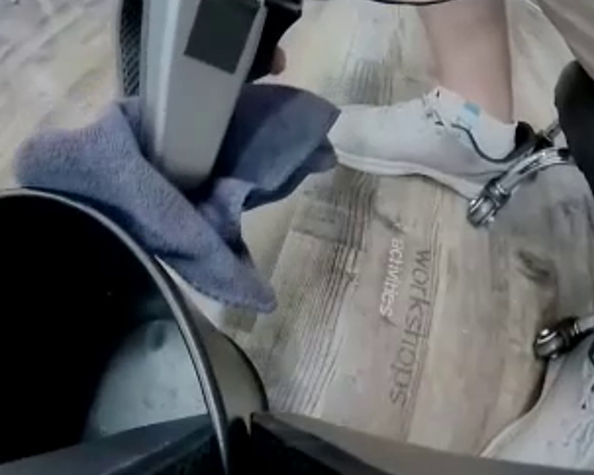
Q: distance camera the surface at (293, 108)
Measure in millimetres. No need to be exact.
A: roughly 145 millimeters
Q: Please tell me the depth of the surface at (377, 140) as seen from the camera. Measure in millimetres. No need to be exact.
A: roughly 411 millimeters
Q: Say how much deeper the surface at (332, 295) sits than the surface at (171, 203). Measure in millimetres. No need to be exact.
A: roughly 254 millimeters
